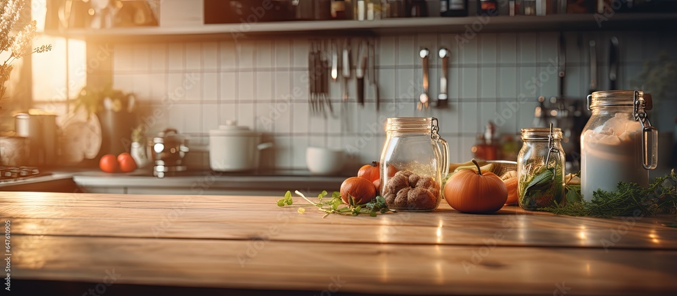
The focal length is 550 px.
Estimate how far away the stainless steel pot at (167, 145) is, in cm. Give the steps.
Opposite edges: (170, 128), (170, 167)
True size: about 18.2 cm
Size in pixels = 167 - 128 = 39 px
Distance from the camera = focal length * true size / size in pixels = 550 * 18.2 / 39 = 256.7 cm
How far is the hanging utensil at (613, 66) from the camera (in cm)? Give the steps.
Opposite edges: (613, 36), (613, 90)
True size: about 25.5 cm
Size in pixels = 90 - 36 = 54 px
Distance from the camera = focal length * true size / size in pixels = 550 * 25.5 / 54 = 259.7 cm
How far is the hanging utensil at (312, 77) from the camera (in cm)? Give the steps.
Opposite edges: (313, 49), (311, 112)
True size: about 33.0 cm
Size in pixels = sqrt((313 - 311)^2 + (112 - 49)^2) = 63 px
Distance from the camera = focal length * true size / size in pixels = 550 * 33.0 / 63 = 288.1 cm
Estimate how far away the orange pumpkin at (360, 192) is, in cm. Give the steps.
Opposite edges: (339, 190), (376, 190)
True size: about 6.7 cm
Size in pixels = 376 - 339 = 37 px
Distance from the camera = focal length * true size / size in pixels = 550 * 6.7 / 37 = 99.6 cm
